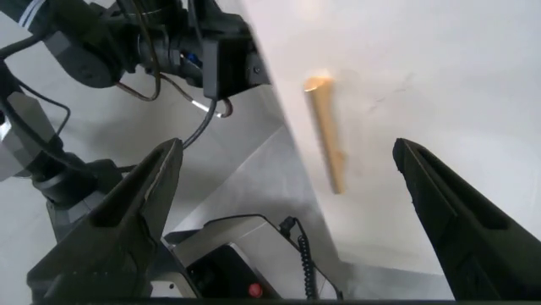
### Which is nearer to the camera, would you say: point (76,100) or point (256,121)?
point (76,100)

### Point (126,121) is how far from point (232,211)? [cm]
approx. 45.1 centimeters

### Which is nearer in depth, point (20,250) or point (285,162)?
point (20,250)

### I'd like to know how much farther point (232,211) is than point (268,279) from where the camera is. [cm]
approx. 33.4 centimeters

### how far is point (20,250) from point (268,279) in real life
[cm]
approx. 60.8 centimeters

